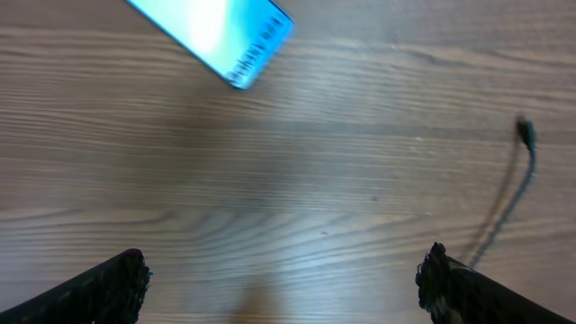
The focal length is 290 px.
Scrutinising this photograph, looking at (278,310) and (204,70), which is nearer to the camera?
(204,70)

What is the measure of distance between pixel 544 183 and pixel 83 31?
0.459 m

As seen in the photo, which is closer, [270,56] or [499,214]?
[270,56]

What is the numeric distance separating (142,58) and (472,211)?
351 mm

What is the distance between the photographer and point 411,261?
0.314 m

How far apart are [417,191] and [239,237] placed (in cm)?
18.5

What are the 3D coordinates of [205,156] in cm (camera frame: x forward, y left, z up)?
(27.5, 7.8, 0.6)

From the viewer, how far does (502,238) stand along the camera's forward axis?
31.2 centimetres

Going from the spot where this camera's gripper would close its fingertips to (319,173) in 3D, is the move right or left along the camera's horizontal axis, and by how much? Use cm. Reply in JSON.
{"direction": "right", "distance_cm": 3.0}

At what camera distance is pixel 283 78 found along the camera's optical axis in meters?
0.261

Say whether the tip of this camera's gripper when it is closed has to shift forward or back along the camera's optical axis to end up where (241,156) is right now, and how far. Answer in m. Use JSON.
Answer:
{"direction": "forward", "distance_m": 0.181}

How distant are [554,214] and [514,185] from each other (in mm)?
61

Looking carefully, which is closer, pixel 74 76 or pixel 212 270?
pixel 74 76

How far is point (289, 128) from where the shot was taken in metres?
0.272

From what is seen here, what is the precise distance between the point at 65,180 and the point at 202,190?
129 mm

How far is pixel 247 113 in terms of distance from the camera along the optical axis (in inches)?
10.51

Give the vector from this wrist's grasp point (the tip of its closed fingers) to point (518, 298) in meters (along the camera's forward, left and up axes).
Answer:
(-0.031, -0.052, 0.003)

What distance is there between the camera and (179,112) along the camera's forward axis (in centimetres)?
26.4

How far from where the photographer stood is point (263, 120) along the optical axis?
26.9cm

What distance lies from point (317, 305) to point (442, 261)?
268 mm

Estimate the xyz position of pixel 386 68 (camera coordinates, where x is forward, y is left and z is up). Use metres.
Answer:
(0.262, -0.088, 0.084)

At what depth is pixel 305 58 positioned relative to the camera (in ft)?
0.844

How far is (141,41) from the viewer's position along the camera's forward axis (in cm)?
24.8

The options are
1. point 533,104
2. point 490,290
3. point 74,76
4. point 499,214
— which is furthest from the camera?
point 499,214

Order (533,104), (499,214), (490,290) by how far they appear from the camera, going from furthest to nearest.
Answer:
1. (499,214)
2. (533,104)
3. (490,290)

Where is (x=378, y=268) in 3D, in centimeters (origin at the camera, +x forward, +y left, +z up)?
(31.5, -9.7, -11.5)

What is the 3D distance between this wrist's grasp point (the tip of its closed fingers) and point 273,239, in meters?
0.210
